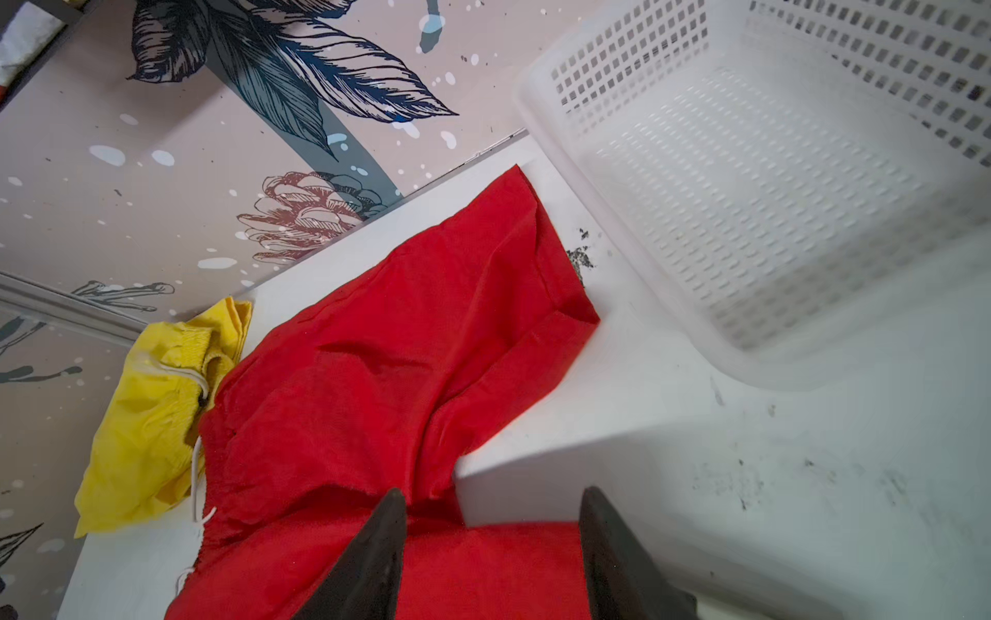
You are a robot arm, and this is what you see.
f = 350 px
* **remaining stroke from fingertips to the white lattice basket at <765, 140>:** 11.4 inches
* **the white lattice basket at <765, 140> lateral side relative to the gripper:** right
